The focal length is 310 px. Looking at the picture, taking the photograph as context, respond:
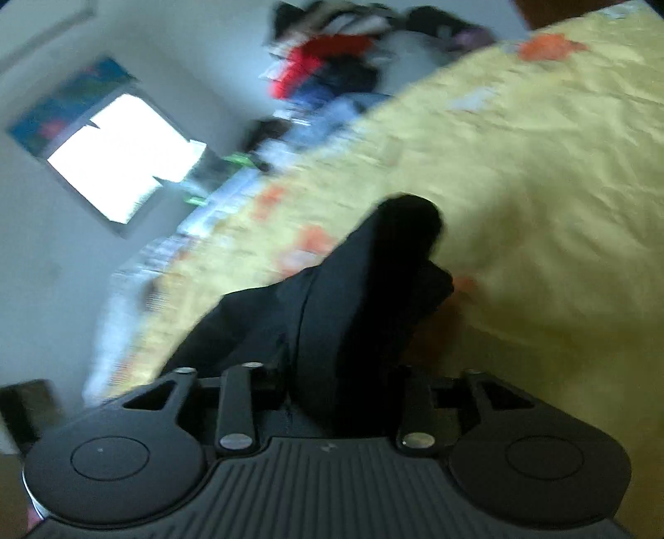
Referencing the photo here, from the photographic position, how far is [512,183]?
175mm

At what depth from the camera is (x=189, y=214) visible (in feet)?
7.379

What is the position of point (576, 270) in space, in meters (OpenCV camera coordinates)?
(0.115, -0.004, 0.112)

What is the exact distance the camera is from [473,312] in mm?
146

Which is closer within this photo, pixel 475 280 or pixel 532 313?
pixel 532 313

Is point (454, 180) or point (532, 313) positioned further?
point (454, 180)

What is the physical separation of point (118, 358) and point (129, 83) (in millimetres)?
2699

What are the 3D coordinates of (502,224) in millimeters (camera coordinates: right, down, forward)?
(103, -33, 165)

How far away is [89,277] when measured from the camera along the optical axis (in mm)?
1792

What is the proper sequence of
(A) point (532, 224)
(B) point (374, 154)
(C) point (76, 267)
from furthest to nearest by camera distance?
(C) point (76, 267)
(B) point (374, 154)
(A) point (532, 224)

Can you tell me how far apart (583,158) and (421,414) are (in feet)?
0.621

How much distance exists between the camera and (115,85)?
6.476 ft

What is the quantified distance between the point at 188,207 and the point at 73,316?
4.197 ft

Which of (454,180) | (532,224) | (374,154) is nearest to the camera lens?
(532,224)

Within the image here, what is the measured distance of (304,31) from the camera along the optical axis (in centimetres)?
144.1

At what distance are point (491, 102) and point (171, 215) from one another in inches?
96.12

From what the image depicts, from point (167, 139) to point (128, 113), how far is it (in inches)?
19.97

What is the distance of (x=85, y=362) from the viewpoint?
1686 millimetres

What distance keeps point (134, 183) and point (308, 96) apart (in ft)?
5.298

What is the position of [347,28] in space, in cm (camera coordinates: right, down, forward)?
(9.8, -149.7, 140.4)

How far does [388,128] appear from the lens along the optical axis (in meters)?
0.407

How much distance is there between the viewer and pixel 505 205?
17.1 centimetres

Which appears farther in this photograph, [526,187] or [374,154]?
[374,154]
